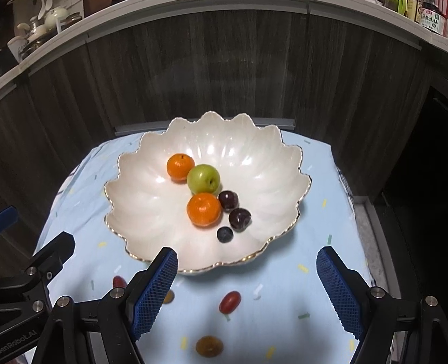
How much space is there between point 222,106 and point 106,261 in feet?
1.575

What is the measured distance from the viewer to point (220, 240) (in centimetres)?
26.9

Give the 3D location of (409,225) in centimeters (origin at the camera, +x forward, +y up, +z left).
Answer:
(48.3, -13.9, -60.7)

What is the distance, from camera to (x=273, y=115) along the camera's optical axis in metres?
0.574

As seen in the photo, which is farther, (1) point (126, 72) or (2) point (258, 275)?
(1) point (126, 72)

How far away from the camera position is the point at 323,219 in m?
0.280

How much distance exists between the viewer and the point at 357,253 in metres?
0.230

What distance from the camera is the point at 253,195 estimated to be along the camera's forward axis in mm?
324

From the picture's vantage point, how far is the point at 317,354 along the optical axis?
15.6 cm

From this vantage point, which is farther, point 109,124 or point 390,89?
point 109,124

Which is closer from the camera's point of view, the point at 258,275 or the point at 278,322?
the point at 278,322

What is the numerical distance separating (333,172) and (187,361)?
361mm

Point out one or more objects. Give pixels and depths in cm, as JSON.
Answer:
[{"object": "blueberry", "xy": [225, 234], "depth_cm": 26.7}, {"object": "yellow-brown small fruit", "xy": [209, 345], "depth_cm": 16.7}, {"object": "green apple", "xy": [203, 178], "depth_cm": 30.0}, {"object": "red grape tomato", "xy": [229, 302], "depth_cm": 20.8}, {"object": "white scalloped bowl", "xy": [134, 195], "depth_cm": 31.2}]

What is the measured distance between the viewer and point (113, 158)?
16.87 inches

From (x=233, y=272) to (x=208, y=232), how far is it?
66 mm

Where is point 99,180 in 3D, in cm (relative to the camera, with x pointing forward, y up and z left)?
(38.2, 0.6, 25.8)

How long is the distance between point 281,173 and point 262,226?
3.51 inches

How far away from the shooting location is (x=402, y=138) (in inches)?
19.95
